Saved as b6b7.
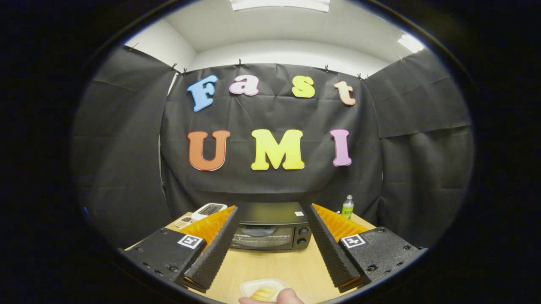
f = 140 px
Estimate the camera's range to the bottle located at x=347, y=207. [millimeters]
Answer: around 560 mm
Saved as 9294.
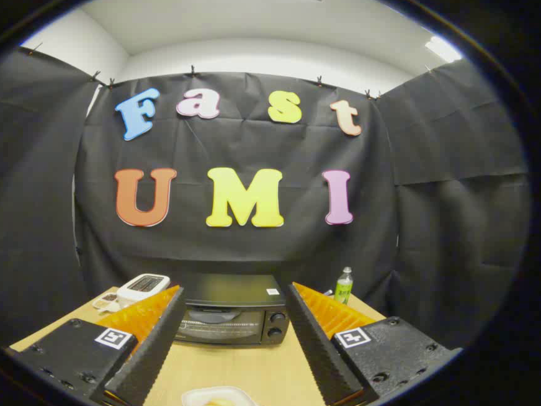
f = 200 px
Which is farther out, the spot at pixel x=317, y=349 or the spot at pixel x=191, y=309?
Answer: the spot at pixel x=191, y=309
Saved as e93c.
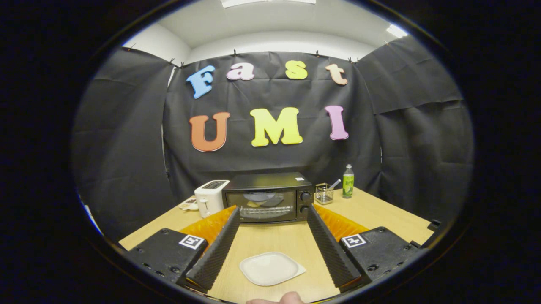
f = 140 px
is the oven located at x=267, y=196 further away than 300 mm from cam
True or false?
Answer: true
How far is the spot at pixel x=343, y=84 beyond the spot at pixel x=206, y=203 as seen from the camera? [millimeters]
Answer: around 433 mm
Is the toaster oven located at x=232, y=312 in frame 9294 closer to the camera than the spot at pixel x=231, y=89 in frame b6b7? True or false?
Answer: true
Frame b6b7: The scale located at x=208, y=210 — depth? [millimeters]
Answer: around 540 mm
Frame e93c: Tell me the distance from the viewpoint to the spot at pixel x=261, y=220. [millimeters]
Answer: around 478 mm
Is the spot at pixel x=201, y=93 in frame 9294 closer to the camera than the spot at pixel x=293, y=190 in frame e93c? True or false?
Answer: false
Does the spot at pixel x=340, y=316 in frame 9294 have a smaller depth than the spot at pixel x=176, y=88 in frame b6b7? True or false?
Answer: true
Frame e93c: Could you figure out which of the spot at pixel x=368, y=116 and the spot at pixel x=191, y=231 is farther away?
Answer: the spot at pixel x=368, y=116
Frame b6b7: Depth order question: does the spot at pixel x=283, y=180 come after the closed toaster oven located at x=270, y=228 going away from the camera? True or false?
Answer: true
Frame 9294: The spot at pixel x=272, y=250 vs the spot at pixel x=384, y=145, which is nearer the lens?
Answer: the spot at pixel x=272, y=250
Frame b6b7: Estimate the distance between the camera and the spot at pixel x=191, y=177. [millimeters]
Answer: around 802 mm
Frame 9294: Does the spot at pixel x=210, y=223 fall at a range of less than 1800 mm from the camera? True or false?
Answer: true
